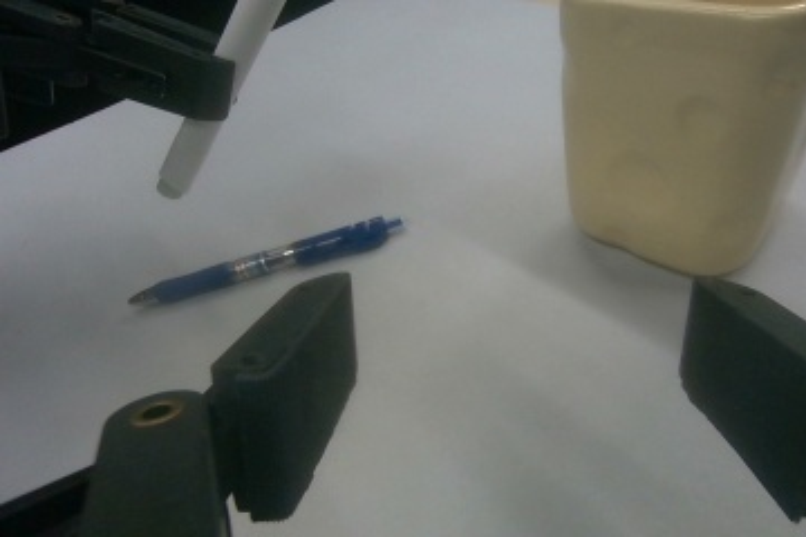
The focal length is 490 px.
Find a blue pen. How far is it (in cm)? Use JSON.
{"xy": [269, 260], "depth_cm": 25.3}
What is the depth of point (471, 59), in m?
0.394
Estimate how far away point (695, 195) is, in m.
0.175
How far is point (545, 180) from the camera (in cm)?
27.3
